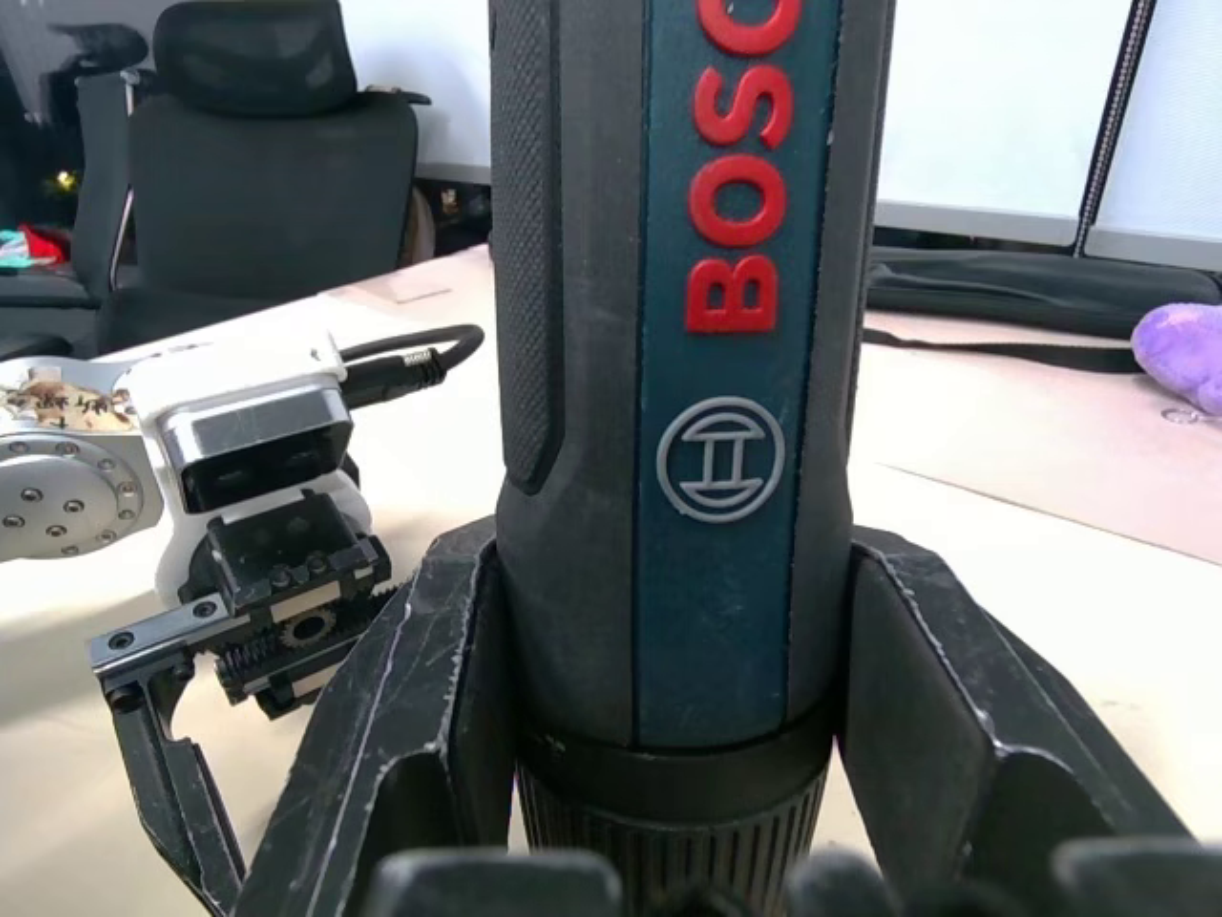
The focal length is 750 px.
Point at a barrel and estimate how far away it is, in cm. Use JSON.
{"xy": [688, 325], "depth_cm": 6.3}
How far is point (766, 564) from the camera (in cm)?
6.9
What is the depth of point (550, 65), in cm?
6.1
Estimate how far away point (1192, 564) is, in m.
0.29
